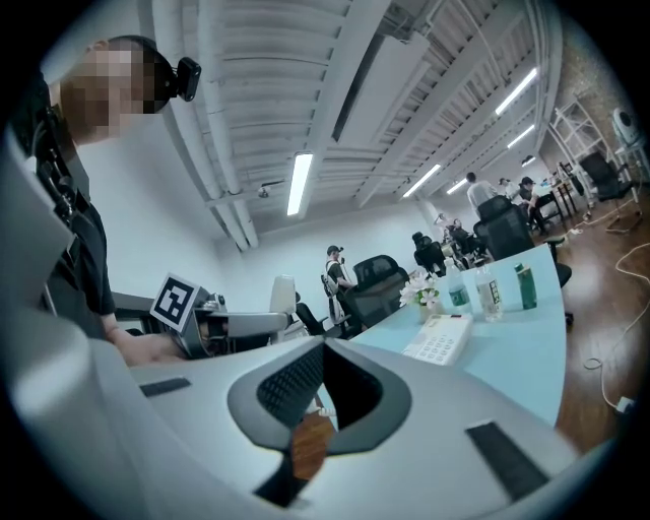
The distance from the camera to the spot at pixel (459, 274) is 42.1 centimeters.
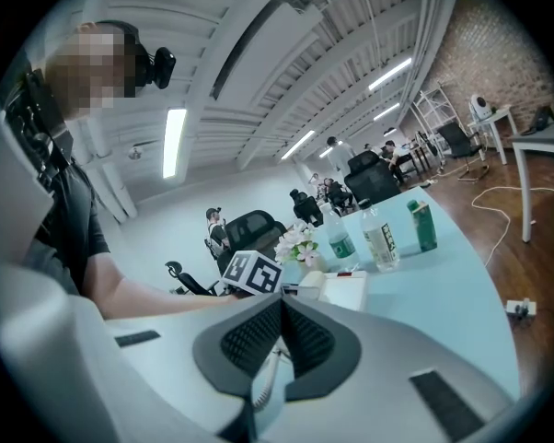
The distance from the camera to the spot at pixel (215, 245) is 198.9 centimeters.
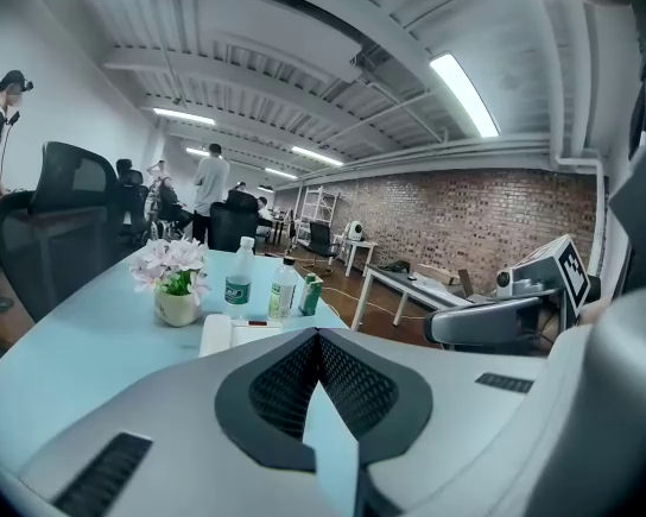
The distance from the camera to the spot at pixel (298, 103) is 220.0 centimeters.
